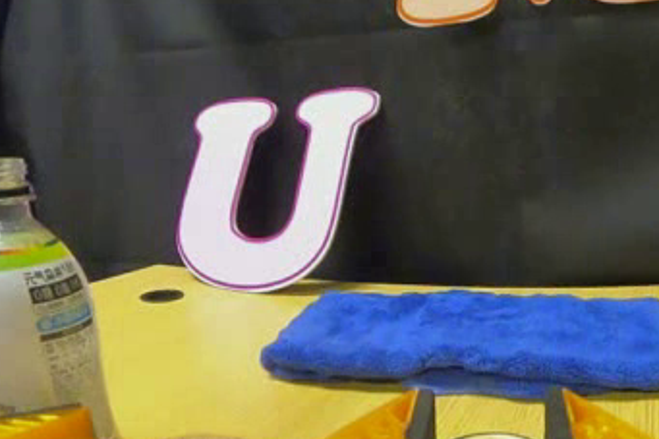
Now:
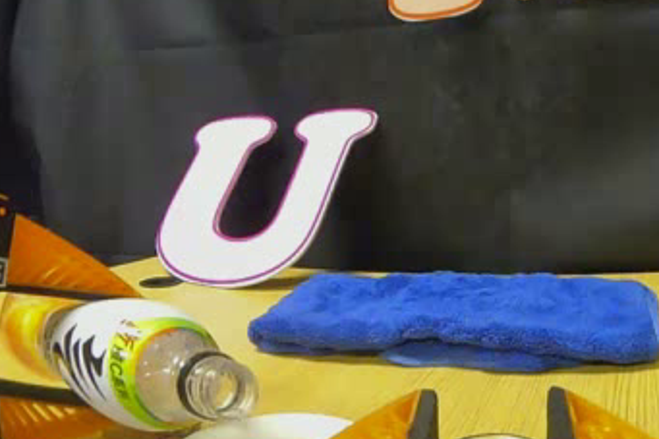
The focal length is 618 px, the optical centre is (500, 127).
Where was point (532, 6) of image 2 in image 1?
[547, 12]
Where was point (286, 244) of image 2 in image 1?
[304, 249]
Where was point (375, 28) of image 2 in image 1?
[382, 31]
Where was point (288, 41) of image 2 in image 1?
[291, 43]
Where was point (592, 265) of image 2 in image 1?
[607, 278]
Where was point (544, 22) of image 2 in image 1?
[559, 28]
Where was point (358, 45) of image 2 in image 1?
[363, 48]
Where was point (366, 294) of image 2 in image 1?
[381, 316]
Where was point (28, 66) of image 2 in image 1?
[21, 67]
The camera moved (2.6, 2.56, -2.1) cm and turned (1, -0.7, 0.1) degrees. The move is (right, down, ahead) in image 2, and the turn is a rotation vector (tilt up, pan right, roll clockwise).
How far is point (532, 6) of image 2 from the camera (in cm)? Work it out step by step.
Same point in image 1: (547, 12)
Lens distortion: too large to triangulate
Depth ≈ 76.6 cm
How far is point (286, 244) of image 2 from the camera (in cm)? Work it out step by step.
Same point in image 1: (304, 249)
Lens distortion: too large to triangulate
Depth ≈ 73.4 cm
